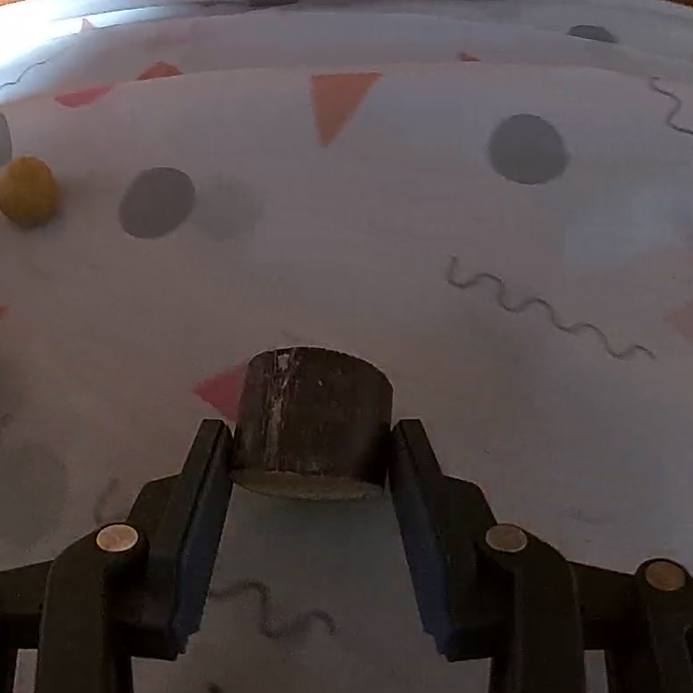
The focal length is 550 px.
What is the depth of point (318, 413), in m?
0.108
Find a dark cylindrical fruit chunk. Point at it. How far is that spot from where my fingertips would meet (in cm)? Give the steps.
Where the fingertips would meet: at (314, 436), depth ≈ 12.9 cm
Dark cylindrical fruit chunk: at (313, 415), depth ≈ 10.8 cm
Forward = object depth − fingertip depth = 10.8 − 12.9 = -2.1 cm
Right of the fingertips ≈ 0.0 cm
Down from the fingertips ≈ -1.0 cm
Straight-line distance = √(forward² + right² + down²) = √((-2.1)² + 0.0² + (-1.0)²) = 2.3 cm
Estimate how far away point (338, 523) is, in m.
0.121
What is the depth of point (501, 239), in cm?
17.0
